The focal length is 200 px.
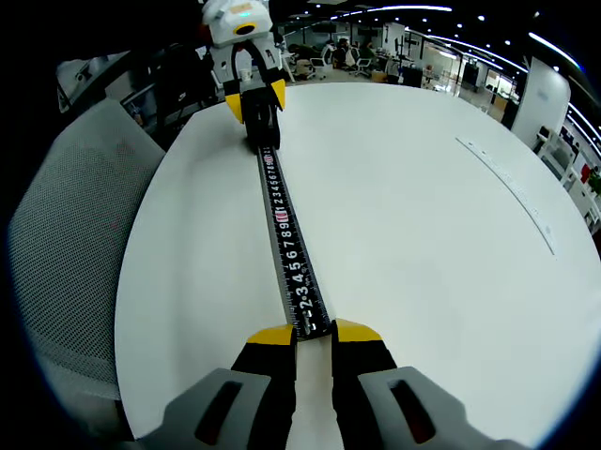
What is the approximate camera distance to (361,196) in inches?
7.77

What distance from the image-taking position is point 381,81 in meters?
3.25

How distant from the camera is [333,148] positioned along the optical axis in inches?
10.08

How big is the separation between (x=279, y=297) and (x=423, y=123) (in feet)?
1.41

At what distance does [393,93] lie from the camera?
0.47m

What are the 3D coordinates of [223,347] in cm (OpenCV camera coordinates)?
(-6.1, 8.5, 11.7)

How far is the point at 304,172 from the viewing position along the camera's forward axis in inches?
8.88

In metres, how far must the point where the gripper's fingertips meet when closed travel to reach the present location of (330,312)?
0.01

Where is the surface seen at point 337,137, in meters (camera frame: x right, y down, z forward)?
(0.045, -0.141, 0.276)

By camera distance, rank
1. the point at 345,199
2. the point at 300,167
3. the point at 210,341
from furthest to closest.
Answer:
the point at 300,167
the point at 345,199
the point at 210,341

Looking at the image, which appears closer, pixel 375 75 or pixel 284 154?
pixel 284 154

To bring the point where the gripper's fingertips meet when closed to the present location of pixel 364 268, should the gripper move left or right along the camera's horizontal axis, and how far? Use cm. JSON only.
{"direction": "right", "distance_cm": 4.1}

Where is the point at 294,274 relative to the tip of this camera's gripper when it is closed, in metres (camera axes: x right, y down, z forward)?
(-0.014, -0.030, 0.014)

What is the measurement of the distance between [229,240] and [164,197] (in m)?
0.15

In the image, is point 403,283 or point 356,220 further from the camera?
point 356,220

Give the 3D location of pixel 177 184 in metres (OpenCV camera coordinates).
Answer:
(-0.190, -0.067, 0.239)

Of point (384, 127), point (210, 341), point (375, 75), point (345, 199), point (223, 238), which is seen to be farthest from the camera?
point (375, 75)

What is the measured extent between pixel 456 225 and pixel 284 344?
199 mm

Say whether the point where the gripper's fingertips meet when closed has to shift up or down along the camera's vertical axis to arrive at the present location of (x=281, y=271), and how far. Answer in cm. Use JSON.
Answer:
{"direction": "up", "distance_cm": 3.1}

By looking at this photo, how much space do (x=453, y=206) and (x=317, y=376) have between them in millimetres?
217

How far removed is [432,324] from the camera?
0.12m

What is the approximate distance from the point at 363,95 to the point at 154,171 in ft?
1.77

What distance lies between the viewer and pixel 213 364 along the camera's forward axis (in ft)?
0.36

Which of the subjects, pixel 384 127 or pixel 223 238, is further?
pixel 384 127

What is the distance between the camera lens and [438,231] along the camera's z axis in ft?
0.55

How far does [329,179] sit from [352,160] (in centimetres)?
5.0

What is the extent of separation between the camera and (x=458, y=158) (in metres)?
0.25
